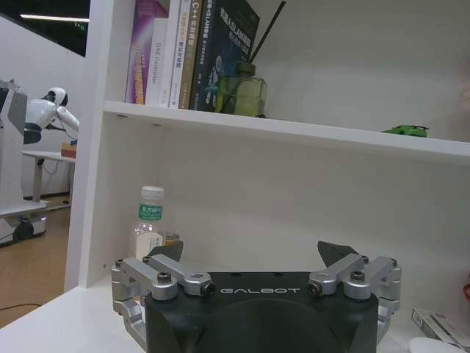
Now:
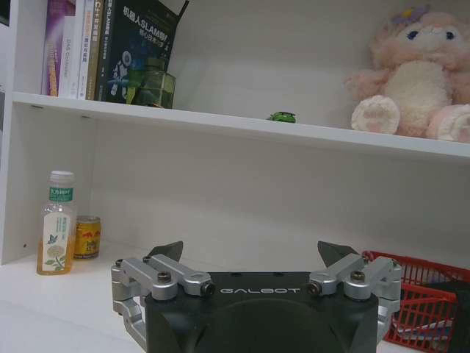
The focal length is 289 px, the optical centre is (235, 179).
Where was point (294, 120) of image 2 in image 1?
[425, 135]
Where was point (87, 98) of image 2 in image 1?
[181, 106]
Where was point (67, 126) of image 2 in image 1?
[142, 136]
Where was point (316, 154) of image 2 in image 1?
[412, 166]
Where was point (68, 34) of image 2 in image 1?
[158, 38]
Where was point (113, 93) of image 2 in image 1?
[207, 102]
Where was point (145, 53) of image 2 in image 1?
[231, 57]
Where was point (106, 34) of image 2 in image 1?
[205, 38]
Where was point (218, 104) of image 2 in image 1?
[302, 112]
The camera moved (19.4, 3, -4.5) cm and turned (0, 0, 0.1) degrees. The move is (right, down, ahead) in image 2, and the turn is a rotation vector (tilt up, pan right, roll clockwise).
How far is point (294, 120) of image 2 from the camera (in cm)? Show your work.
Same point in image 1: (425, 135)
Lens distortion: small
Corrected for the turn = (425, 135) rotated by (0, 0, -0.1) degrees = (425, 135)
Parallax in x = 425 - 294 = 131 px
Pixels from centre = 425 - 235 = 190 px
Depth = (focal length * move right - pixels from centre * move ahead) / parallax = (289 * 19.4 - 190 * (-4.5)) / 131 = (5606.6 - (-855)) / 131 = 6461.6 / 131 = 49.3 cm
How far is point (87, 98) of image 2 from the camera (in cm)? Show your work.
Same point in image 1: (181, 106)
Lens distortion: small
Corrected for the turn = (181, 106) rotated by (0, 0, -0.1) degrees = (181, 106)
Parallax in x = 181 - 87 = 94 px
Pixels from centre = 181 - 235 = -54 px
Depth = (focal length * move right - pixels from centre * move ahead) / parallax = (289 * 19.4 - (-54) * (-4.5)) / 94 = (5606.6 - 243) / 94 = 5363.6 / 94 = 57.1 cm
